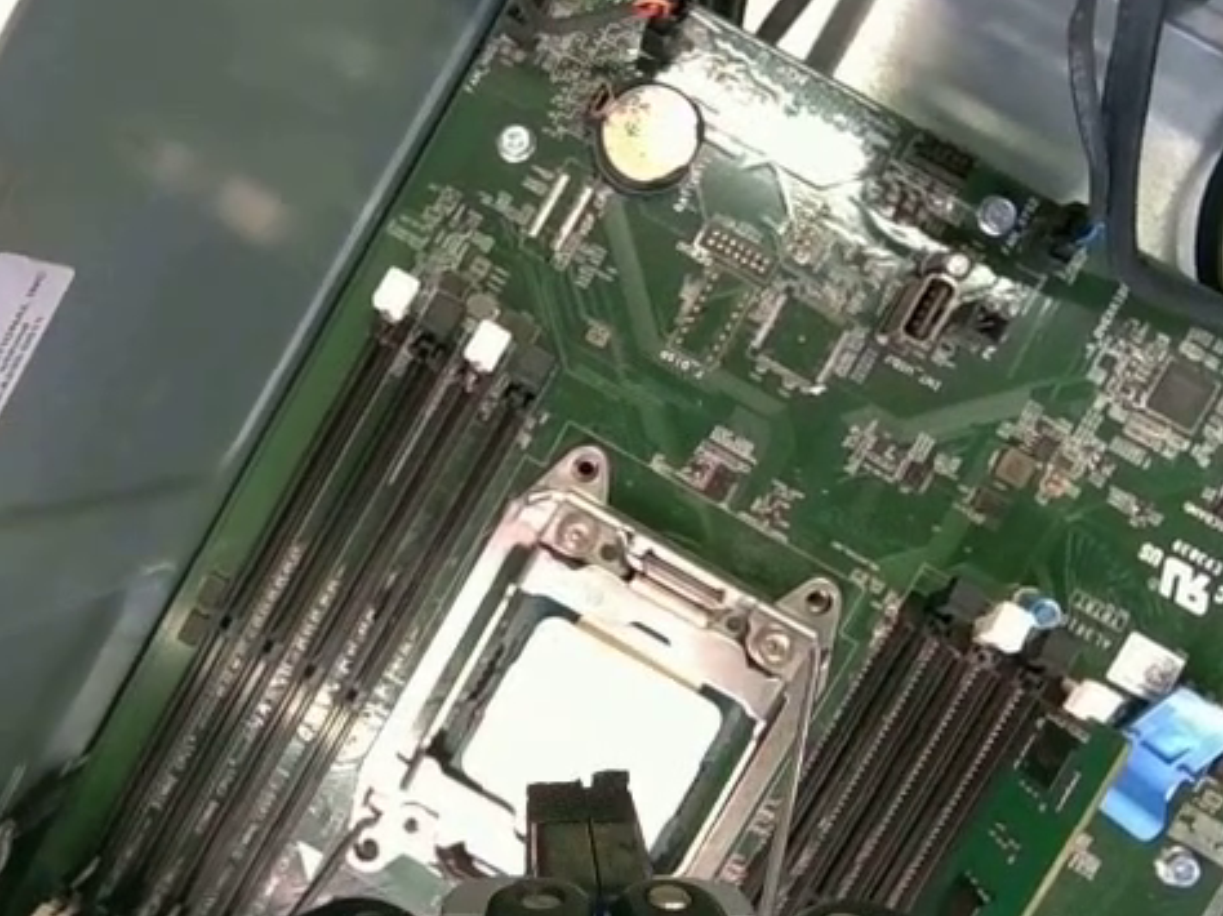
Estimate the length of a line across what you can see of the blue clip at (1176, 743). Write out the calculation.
Physical size: about 3.1 cm
Endpoints: (1111, 819), (1212, 702)
Apparent size = sqrt((1212 - 1111)^2 + (819 - 702)^2) = 155 px
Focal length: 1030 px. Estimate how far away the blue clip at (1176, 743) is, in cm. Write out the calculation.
Depth = focal length * physical size / apparent size = 1030 * 3.1 / 155 = 20.6 cm
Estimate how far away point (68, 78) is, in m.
0.095
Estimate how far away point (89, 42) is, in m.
0.094
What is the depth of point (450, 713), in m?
0.213
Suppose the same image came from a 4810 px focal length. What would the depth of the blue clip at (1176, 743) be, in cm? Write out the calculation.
Depth = focal length * physical size / apparent size = 4810 * 3.1 / 155 = 96.2 cm
